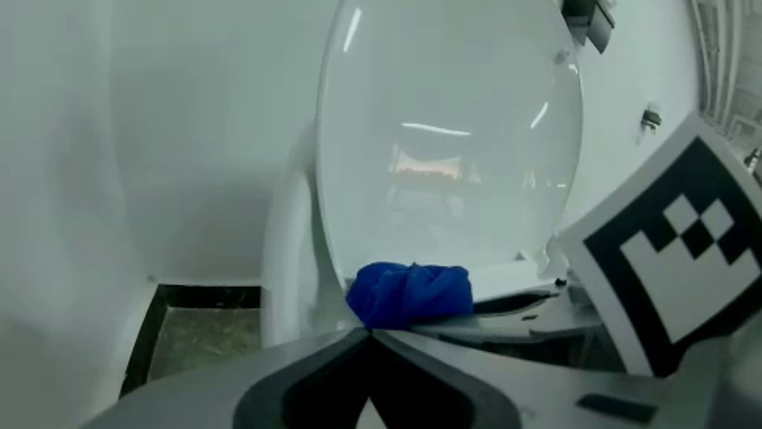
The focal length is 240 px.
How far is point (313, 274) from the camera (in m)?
0.193
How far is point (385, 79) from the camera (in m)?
0.172
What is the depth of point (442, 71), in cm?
19.3
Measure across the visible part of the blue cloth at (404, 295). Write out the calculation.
True size ≈ 8.8 cm
Edge pixels: (346, 295), (471, 295)
Size in pixels = 471 − 346 = 125 px
